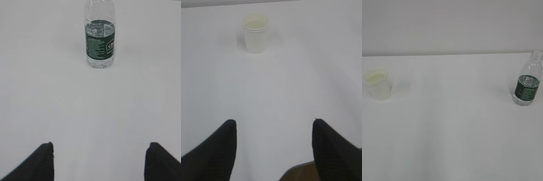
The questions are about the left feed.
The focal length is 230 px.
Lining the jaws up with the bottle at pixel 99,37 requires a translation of 0.9 cm right and 0.9 cm up.
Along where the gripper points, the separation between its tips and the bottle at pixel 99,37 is 33.5 cm.
